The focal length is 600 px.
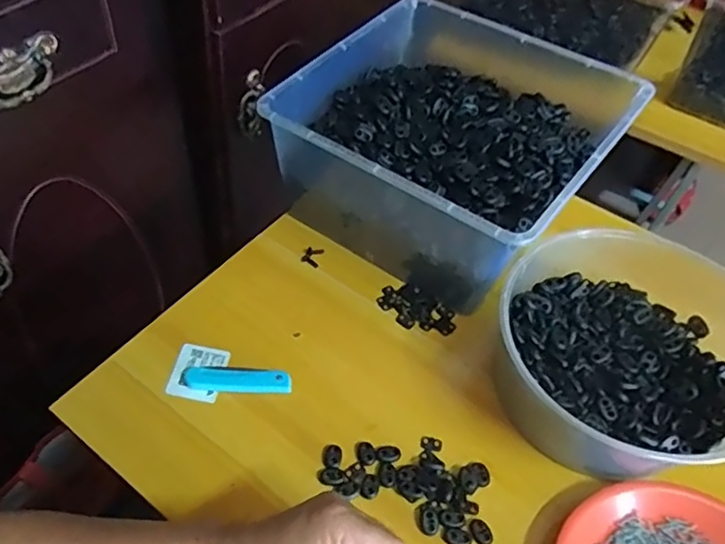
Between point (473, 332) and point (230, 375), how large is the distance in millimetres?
249

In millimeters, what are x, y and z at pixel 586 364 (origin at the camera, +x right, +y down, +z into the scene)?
(191, 83, 542)

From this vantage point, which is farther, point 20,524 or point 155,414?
point 155,414

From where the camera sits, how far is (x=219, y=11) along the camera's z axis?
2.026 feet

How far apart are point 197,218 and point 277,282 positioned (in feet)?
0.627

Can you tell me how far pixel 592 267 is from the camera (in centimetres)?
61.5

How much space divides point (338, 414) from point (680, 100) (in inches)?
27.99

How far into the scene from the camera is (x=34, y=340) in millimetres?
660

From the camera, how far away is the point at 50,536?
0.357 metres

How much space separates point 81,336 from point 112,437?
25.2cm

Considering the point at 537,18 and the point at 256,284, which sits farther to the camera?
the point at 537,18

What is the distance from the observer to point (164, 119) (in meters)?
0.648

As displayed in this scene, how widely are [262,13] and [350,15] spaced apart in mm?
199

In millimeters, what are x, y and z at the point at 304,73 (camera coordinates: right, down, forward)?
(-65, -207, 657)

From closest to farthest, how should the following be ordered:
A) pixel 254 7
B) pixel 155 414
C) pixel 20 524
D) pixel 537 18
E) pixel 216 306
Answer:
pixel 20 524 → pixel 155 414 → pixel 216 306 → pixel 254 7 → pixel 537 18

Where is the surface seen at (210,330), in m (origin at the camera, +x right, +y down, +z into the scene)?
(-0.154, 0.060, 0.584)

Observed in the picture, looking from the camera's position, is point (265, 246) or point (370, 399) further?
point (265, 246)

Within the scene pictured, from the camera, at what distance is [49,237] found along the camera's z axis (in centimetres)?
59.5

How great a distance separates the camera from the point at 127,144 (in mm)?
627

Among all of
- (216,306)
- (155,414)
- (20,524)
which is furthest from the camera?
(216,306)

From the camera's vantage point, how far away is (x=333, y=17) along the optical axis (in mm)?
808

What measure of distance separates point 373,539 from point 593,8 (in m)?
0.915

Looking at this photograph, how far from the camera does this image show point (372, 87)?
738 mm
